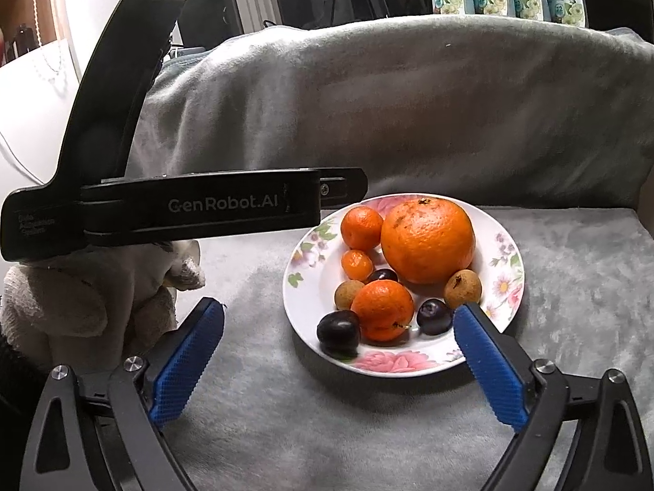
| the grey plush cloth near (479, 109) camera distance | 235 mm |
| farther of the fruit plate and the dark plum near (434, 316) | The fruit plate |
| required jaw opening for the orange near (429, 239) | 67 mm |
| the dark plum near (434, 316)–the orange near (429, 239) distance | 51 mm |
